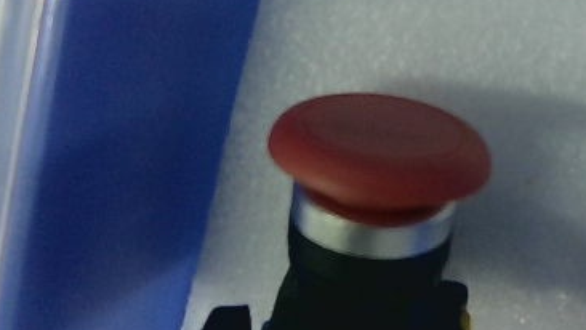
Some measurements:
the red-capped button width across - 1.5 in
